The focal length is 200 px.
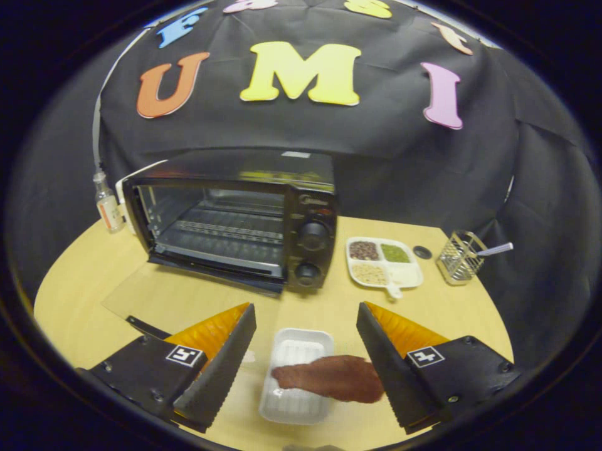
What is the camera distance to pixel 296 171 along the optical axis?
0.274 metres

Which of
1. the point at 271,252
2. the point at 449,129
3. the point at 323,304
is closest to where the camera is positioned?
the point at 323,304

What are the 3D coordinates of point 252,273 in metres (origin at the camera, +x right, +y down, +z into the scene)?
(-0.080, 0.090, 0.316)

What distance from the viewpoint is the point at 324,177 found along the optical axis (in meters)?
0.257

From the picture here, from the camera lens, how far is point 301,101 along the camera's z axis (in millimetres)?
496

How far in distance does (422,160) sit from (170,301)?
2.559 ft

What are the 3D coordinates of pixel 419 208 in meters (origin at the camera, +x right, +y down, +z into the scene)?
(0.415, -0.071, 0.620)

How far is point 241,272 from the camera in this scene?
0.317 m

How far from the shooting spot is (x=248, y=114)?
518 mm

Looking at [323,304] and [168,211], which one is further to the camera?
[168,211]

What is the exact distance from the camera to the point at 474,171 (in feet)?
1.647

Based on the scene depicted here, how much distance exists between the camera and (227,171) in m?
0.256

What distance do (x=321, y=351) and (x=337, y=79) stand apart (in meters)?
0.747

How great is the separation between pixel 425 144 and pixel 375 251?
443mm

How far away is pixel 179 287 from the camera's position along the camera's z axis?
0.303 m

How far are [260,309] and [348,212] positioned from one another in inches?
18.35

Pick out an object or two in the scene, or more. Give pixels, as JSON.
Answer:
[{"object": "meat slice", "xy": [335, 378]}, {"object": "desk", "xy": [91, 313]}]

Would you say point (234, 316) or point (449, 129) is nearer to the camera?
point (234, 316)
